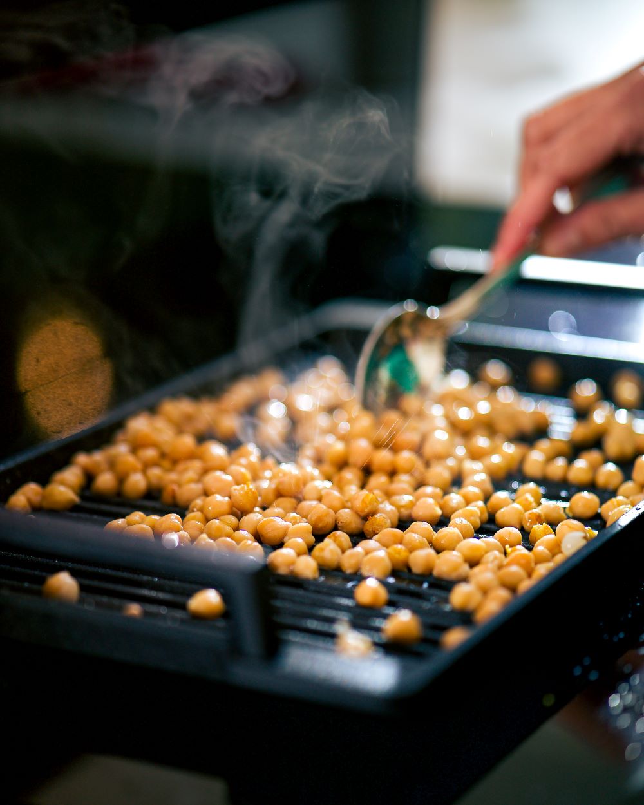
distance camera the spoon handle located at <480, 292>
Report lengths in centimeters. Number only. 60.8
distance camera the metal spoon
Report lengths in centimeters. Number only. 63.7
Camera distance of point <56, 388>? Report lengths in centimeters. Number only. 59.8
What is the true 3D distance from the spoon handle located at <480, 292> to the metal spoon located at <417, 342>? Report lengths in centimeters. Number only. 4.6
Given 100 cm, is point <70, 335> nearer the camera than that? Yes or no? Yes.
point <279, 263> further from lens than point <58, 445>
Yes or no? Yes.
